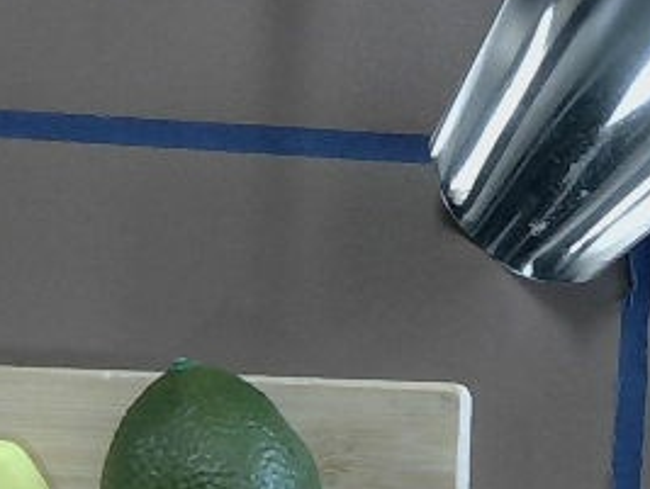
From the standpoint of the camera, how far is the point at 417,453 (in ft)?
1.198

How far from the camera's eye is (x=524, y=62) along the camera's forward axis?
0.364 meters

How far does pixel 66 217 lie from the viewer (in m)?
0.413

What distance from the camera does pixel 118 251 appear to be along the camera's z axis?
1.338 feet

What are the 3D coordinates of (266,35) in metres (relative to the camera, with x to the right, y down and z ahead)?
(-0.020, -0.074, 0.408)

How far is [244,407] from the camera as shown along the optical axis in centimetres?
33.2

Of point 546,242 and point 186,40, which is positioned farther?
point 186,40

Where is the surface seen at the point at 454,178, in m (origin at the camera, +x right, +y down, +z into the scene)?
(0.043, -0.022, 0.379)

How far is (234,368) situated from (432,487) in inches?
3.19

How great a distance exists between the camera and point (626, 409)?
36.7 centimetres

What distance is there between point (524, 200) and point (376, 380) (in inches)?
3.06

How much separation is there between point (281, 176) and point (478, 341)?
0.295 feet

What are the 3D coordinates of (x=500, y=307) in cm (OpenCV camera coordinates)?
(5.9, 2.2, 37.9)

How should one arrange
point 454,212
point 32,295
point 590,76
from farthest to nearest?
point 32,295 → point 454,212 → point 590,76

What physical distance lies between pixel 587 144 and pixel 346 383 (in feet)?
0.366

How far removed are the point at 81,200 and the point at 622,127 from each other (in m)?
0.190

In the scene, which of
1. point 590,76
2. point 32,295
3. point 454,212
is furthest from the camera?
point 32,295

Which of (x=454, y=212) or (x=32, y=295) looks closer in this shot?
(x=454, y=212)

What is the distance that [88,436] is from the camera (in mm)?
386

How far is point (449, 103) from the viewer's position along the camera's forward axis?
1.242 feet

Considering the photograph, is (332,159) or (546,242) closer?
(546,242)

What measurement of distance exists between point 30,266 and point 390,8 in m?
0.156

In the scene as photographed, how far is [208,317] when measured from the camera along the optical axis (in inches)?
15.69
